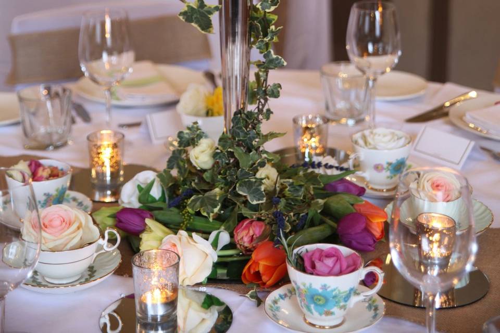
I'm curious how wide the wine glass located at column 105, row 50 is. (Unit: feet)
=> 0.3 ft
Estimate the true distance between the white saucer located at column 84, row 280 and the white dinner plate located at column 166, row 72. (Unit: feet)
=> 3.0 ft
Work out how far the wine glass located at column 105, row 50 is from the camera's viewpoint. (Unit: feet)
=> 5.6 ft
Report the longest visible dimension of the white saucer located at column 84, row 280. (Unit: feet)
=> 0.4 ft
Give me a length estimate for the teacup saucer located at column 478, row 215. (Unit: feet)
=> 0.5 ft
